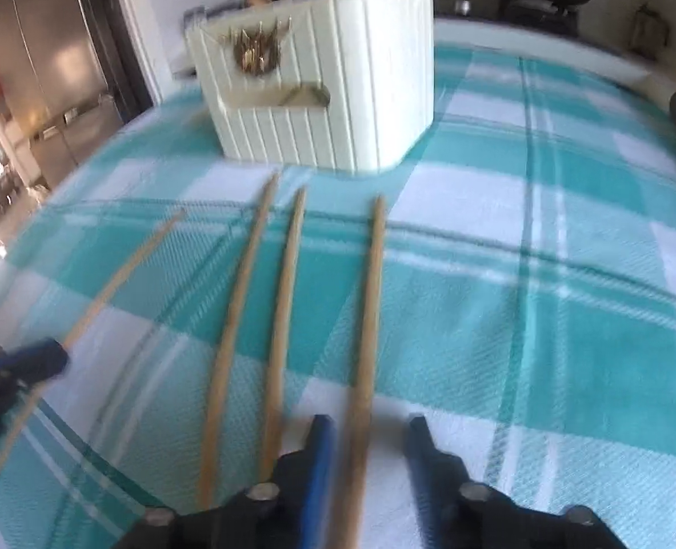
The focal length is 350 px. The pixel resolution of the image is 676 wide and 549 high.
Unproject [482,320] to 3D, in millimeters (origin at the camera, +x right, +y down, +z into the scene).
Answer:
(63, 19, 145)

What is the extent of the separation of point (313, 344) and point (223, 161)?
21.2cm

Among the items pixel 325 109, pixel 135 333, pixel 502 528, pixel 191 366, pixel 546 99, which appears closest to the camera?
pixel 502 528

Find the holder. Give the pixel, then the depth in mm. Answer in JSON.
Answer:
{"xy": [327, 86], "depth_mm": 192}

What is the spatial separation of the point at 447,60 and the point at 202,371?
0.529 metres

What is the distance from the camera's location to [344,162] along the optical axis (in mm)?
231

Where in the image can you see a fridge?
(31, 52)

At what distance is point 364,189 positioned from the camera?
0.223 m

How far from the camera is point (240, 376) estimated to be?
0.471ft

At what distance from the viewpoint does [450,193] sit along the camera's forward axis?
20.9 cm

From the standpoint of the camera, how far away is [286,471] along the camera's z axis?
81 millimetres

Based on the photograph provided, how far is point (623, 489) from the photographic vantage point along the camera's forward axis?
0.265ft

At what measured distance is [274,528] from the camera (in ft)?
0.202

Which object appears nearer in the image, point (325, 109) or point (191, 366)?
point (191, 366)

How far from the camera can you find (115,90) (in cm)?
71.9

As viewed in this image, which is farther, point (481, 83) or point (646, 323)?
point (481, 83)

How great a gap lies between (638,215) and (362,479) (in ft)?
0.811

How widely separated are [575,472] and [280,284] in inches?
6.12

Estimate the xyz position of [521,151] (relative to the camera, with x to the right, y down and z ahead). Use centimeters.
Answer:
(14.1, -10.3, 24.0)
